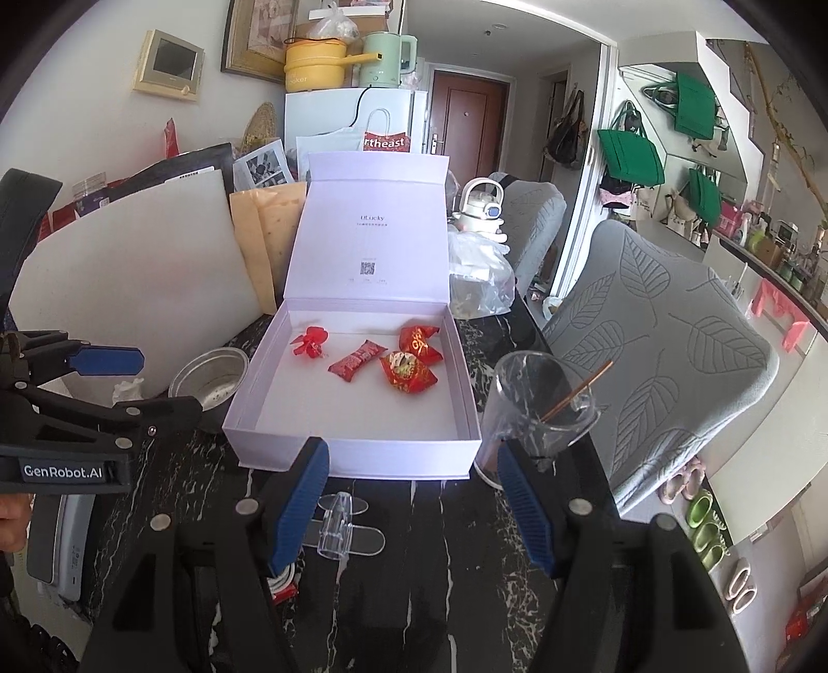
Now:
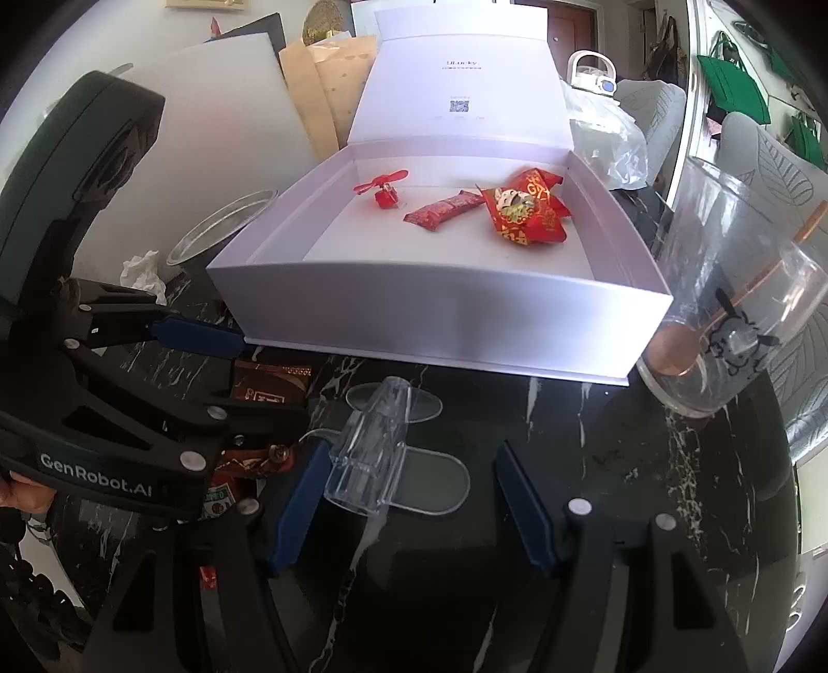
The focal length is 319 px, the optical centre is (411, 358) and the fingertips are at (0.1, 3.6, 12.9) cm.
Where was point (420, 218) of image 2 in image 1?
[339, 371]
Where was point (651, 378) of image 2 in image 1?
[483, 474]
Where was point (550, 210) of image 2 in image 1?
[425, 368]
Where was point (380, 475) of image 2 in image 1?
[342, 537]
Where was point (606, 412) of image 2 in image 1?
[456, 494]
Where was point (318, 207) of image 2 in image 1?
[269, 363]
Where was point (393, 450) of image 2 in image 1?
[346, 527]
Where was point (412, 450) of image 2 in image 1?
[355, 527]
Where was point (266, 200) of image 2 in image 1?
[233, 359]
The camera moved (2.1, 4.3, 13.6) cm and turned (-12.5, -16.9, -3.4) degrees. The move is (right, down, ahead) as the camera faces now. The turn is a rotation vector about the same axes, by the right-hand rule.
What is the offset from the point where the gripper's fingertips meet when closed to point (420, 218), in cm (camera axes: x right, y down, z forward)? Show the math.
In image 1: (339, 371)
Lens distortion: too large to triangulate
Estimated depth ≈ 23.6 cm
Right of the camera ≈ 0.7 cm
Down from the camera ≈ -11.1 cm
Offset = (right, down, depth) - fingertips = (0.7, -11.1, 23.6) - (0.1, 3.6, 12.9) = (0.6, -14.7, 10.7) cm
Between the fingers? no
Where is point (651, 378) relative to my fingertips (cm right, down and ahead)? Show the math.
In image 1: (483, 474)
Lens distortion: too large to triangulate
Estimated depth ≈ 12.8 cm
Right of the camera ≈ 12.2 cm
Down from the camera ≈ 1.0 cm
Offset = (right, down, depth) - fingertips = (12.2, 1.0, 12.8) - (0.1, 3.6, 12.9) = (12.1, -2.6, -0.1) cm
Between the fingers? no
